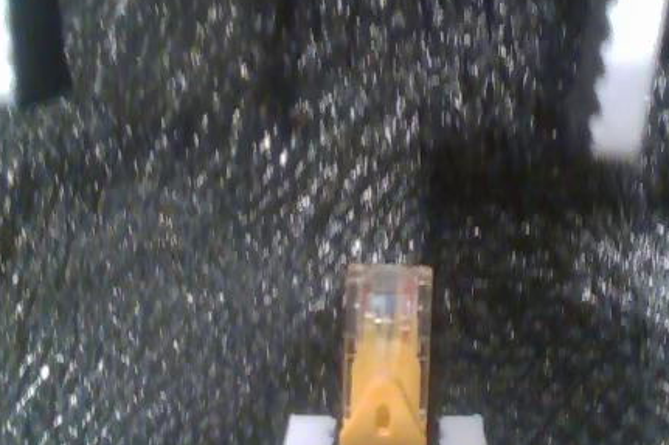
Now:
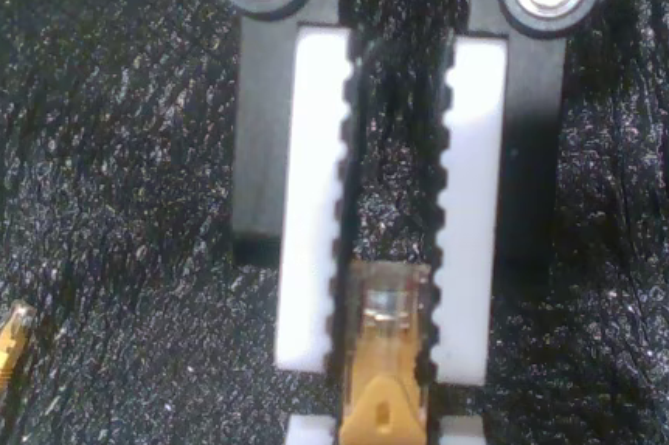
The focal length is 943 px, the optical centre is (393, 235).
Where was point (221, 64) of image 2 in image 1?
out of view
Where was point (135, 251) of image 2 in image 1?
[94, 149]
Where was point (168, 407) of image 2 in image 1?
[136, 311]
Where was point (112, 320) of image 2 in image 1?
[74, 222]
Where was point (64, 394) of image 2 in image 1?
[28, 301]
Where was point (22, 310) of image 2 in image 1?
out of view
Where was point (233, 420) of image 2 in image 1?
[204, 322]
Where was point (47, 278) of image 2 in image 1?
[3, 180]
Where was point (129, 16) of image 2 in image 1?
out of view
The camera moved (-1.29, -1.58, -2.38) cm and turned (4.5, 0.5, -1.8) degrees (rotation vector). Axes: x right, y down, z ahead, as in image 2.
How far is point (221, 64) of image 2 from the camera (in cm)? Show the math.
In image 1: out of view, so can't triangulate
Depth by eye ≈ 42.1 cm
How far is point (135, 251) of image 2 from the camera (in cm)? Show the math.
In image 1: (94, 149)
Lens distortion: small
With the camera's turn undone = (94, 149) rotated by (-4.5, -0.5, 1.8) degrees = (88, 214)
Shift in x = 88 − 135 = -47 px
Pixels from centre = 88 − 393 = -305 px
Depth = (focal length × move right − pixels from centre × move ahead) / shift = (943 × (-1.29) − (-305) × (-2.38)) / (-47) = (-1216.47 − 725.9) / (-47) = -1942.37 / (-47) = 41.3 cm
